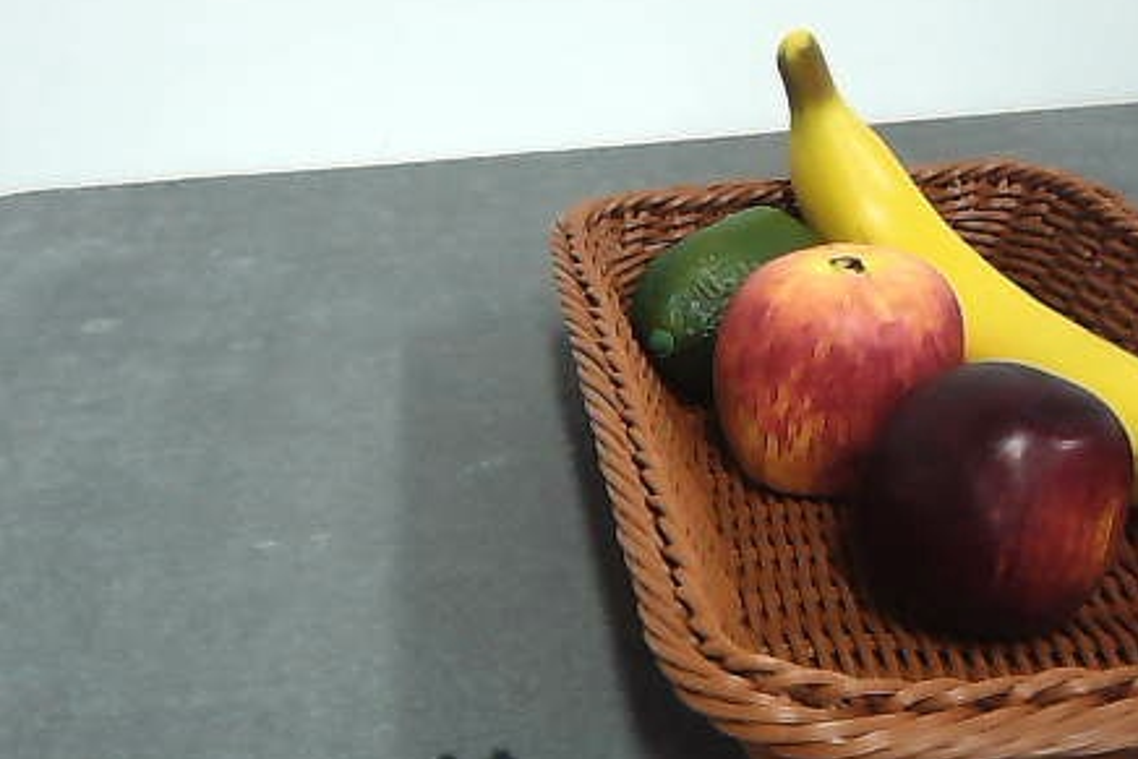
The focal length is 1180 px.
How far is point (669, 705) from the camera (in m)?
0.299
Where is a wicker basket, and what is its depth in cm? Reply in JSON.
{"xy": [849, 700], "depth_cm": 21.4}
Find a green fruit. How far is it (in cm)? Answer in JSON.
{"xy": [706, 293], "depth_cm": 38.3}
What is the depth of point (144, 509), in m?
0.393
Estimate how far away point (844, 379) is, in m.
0.319
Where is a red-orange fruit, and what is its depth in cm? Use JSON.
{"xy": [836, 358], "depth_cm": 31.8}
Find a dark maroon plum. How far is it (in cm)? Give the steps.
Pixel: (998, 496)
Endpoints: (928, 628), (1054, 376)
Apparent size = √((1054 − 928)² + (628 − 376)²) = 282 px
Real size ≈ 6.7 cm
Depth = focal length × real size / apparent size = 1180 × 6.7 / 282 = 28.0 cm
